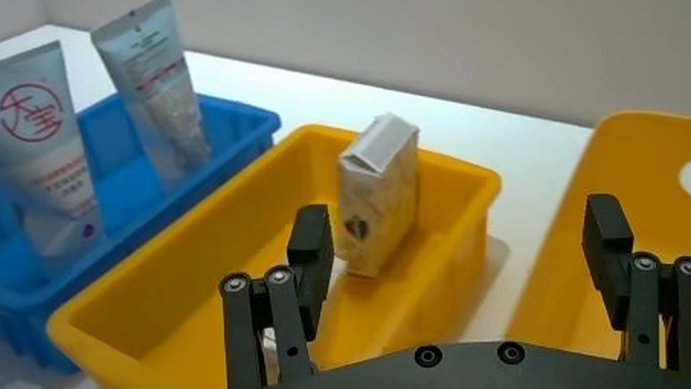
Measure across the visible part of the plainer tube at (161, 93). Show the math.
Physical size: about 5.4 cm
Edges: (128, 110), (191, 79)
Size in the image = sqrt((191 - 128)^2 + (110 - 79)^2) = 70 px
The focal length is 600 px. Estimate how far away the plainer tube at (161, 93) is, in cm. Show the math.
Distance = focal length * physical size / size in the image = 600 * 5.4 / 70 = 46.3 cm
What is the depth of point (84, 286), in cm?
36.1
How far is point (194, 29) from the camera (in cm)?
78.0
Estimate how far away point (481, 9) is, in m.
0.608
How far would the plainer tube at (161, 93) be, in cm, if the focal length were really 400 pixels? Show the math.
Distance = focal length * physical size / size in the image = 400 * 5.4 / 70 = 30.9 cm
